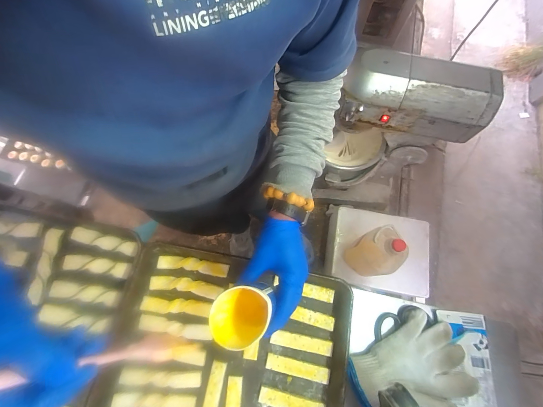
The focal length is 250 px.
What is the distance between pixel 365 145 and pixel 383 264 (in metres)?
0.465

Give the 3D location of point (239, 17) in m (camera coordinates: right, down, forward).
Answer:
(-0.023, -0.137, 0.184)

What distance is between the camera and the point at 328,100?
1.130 ft

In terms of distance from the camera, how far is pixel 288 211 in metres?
0.361

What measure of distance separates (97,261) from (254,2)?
1.731 ft

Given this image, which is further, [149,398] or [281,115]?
[149,398]

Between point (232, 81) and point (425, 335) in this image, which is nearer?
point (232, 81)

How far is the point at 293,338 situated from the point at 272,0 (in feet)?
1.584

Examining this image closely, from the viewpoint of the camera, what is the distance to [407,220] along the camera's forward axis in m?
1.092

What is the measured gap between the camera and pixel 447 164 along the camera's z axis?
2311mm

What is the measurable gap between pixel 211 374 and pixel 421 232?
0.997 metres

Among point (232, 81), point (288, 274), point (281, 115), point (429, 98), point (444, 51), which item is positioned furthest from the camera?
point (444, 51)

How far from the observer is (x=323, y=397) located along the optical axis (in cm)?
43.7

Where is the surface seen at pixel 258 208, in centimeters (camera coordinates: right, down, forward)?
(-3.1, 1.1, 60.4)

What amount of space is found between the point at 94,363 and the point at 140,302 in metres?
0.283

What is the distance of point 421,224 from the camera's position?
1101 mm

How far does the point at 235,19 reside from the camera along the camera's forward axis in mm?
184

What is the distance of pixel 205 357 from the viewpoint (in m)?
0.449

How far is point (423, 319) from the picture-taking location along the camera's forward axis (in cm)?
45.6

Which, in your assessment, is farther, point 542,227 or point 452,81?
point 542,227

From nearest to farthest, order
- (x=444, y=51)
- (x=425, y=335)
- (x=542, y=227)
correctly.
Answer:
(x=425, y=335), (x=542, y=227), (x=444, y=51)

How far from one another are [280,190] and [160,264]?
0.304 m

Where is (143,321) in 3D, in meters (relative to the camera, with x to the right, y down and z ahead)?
(-0.237, 0.219, 0.468)
